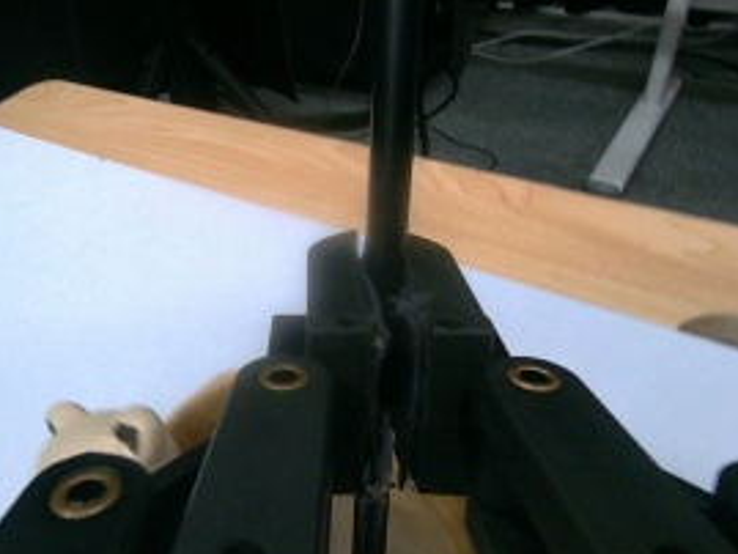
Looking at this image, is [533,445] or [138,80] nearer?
[533,445]

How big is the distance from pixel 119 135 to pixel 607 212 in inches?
13.03

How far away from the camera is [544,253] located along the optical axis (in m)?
0.30

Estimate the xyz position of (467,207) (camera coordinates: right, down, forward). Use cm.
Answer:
(5.3, -3.8, 33.0)

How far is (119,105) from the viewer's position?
1.493 ft

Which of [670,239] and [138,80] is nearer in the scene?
[670,239]

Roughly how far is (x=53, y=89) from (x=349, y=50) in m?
1.02

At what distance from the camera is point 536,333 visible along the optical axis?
23.8 cm

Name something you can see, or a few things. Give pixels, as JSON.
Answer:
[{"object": "pen", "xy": [393, 105]}]

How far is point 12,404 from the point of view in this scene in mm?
229

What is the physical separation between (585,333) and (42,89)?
48.2 cm

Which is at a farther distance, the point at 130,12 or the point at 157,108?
the point at 130,12

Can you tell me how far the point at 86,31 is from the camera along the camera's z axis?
4.006ft

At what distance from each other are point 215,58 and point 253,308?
1293 mm

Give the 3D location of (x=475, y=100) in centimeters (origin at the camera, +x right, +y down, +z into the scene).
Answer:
(28.5, -47.9, 162.8)

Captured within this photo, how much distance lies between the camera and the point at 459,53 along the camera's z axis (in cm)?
164.8

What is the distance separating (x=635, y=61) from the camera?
5.576 feet

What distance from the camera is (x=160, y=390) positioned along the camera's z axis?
230 mm
